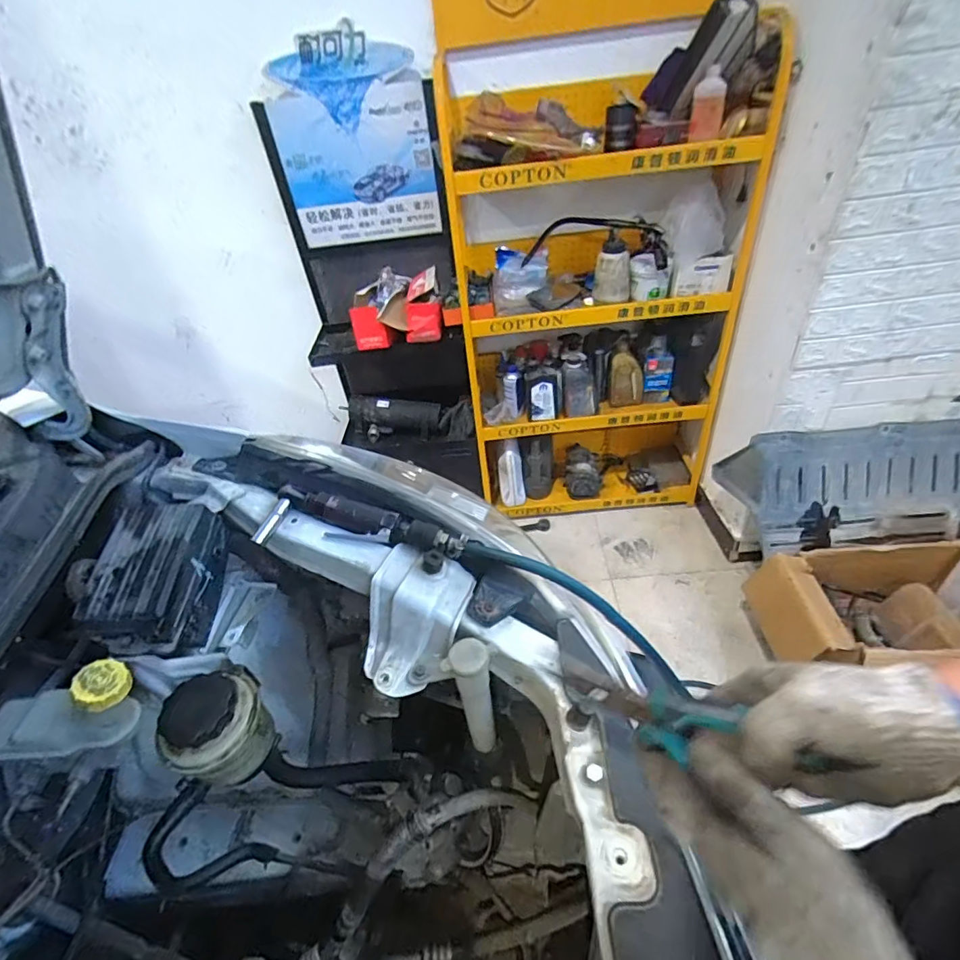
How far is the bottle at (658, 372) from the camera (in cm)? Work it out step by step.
Opposite edges: (658, 335), (658, 402)
True size ≈ 23.1 cm
Size in the image = 402 − 335 = 67 px
Focal length ≈ 510 px
Distance from the camera = focal length × true size ÷ size in the image = 510 × 23.1 ÷ 67 = 175.8 cm
